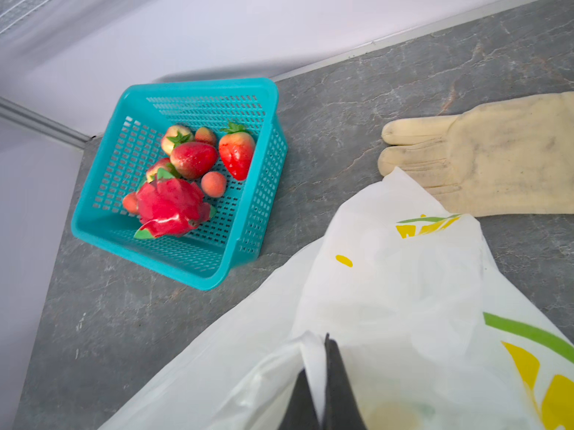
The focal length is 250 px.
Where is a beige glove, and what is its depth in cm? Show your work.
Position in the image: (528, 154)
Edge pixels: (501, 101), (510, 213)
Size in the image = √((510 − 501)² + (213 − 101)²) = 112 px
True size ≈ 13.0 cm
Depth = focal length × true size ÷ size in the image = 250 × 13.0 ÷ 112 = 29.0 cm
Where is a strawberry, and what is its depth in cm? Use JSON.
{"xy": [237, 145], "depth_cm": 39.9}
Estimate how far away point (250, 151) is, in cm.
41.1
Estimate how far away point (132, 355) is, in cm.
44.2
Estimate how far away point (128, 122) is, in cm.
45.7
